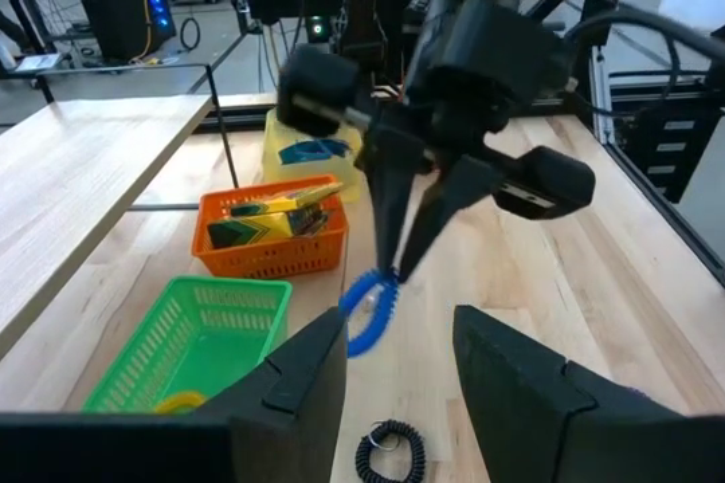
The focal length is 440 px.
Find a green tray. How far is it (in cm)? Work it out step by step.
Pixel: (208, 333)
Opposite edges: (187, 277), (187, 389)
Apparent size = 389 - 277 = 112 px
True size: about 9.6 cm
Distance = focal length * true size / apparent size = 440 * 9.6 / 112 = 37.7 cm
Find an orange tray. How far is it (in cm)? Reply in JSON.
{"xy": [277, 259], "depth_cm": 44.1}
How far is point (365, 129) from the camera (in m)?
0.244
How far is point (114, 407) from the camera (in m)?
0.311
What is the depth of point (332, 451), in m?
0.085
